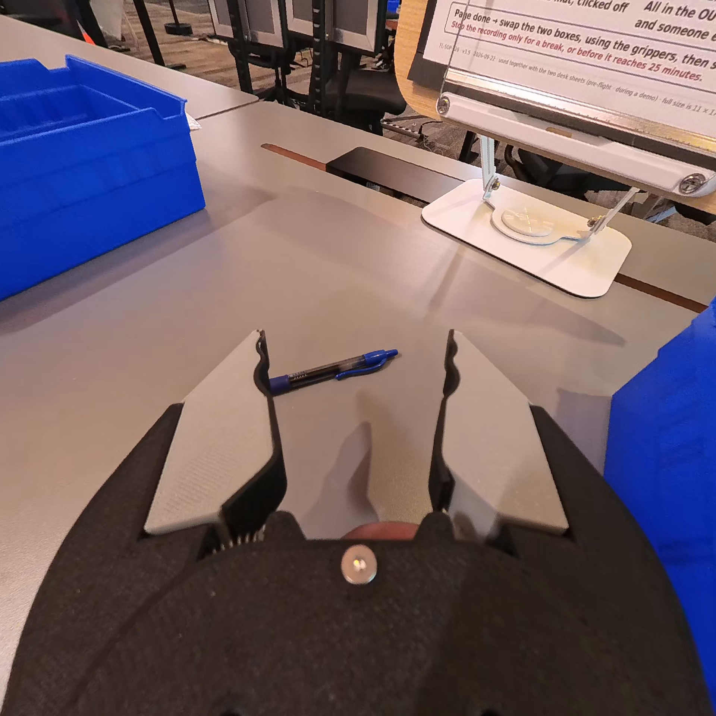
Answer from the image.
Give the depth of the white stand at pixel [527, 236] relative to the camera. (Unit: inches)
14.0
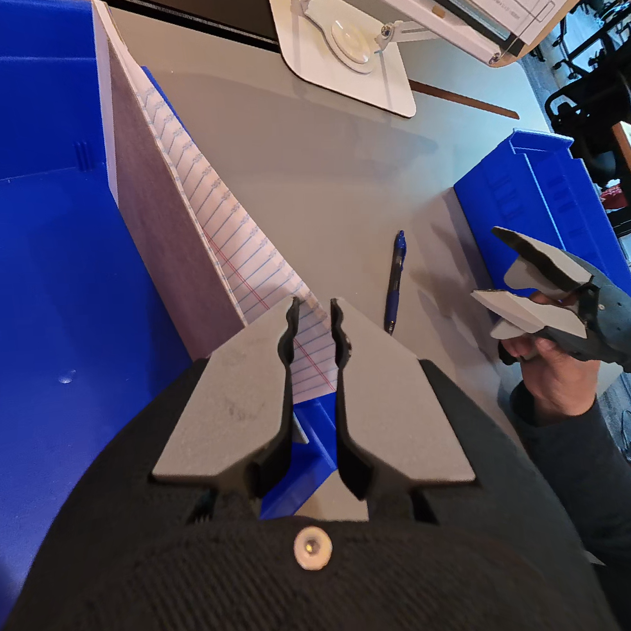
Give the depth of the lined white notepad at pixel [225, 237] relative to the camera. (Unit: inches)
6.5
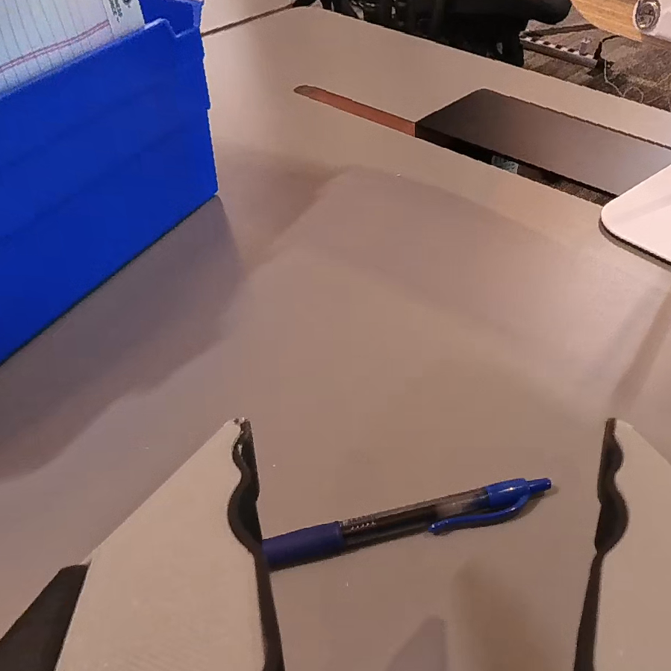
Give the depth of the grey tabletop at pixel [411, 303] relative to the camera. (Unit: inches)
13.6
